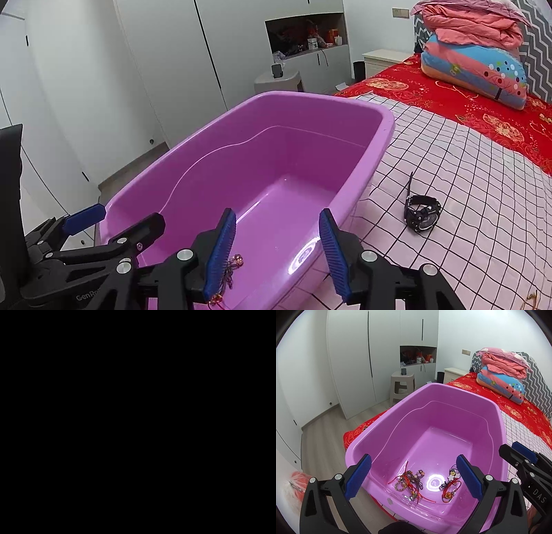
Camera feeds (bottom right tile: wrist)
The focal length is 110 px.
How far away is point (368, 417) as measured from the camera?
132.3 cm

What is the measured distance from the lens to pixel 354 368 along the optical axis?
99.4 cm

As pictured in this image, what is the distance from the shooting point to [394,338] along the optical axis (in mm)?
1105

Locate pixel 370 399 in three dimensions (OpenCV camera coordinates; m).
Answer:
(-0.637, -0.373, 1.400)

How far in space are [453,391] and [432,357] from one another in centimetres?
219.1

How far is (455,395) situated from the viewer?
1.063 feet

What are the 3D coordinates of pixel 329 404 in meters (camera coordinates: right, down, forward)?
(-1.430, -0.354, 1.342)

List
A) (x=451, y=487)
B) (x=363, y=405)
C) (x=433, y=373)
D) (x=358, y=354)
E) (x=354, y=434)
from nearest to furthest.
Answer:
(x=451, y=487) < (x=354, y=434) < (x=358, y=354) < (x=363, y=405) < (x=433, y=373)

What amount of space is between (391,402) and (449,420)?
117.8cm

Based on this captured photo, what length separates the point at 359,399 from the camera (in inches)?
50.26

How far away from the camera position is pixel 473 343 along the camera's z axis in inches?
49.39

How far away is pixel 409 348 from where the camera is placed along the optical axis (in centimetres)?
181.1

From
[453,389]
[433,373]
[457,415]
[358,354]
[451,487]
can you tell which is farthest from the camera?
[433,373]

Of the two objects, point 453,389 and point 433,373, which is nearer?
point 453,389

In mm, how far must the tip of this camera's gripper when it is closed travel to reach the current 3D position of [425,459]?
217

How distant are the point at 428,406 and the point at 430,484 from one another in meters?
0.25

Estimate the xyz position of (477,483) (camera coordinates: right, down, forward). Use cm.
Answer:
(4.9, 4.5, 6.2)

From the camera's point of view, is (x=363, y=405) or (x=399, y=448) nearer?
(x=399, y=448)

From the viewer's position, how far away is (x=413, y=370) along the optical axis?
170.5 cm

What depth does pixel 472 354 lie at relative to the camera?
1.42 meters

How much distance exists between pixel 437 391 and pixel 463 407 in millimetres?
105

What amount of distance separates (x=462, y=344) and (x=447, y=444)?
2.07 metres

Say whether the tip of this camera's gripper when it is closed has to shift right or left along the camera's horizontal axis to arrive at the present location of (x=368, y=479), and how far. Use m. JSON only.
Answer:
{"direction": "left", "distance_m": 0.058}

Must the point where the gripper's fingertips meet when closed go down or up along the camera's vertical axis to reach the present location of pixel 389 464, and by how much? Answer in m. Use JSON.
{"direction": "down", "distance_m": 0.069}

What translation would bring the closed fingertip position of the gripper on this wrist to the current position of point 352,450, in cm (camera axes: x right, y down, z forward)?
(-9.6, 0.5, 1.2)

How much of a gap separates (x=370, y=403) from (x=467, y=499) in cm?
155.5

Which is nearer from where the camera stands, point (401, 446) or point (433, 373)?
point (401, 446)
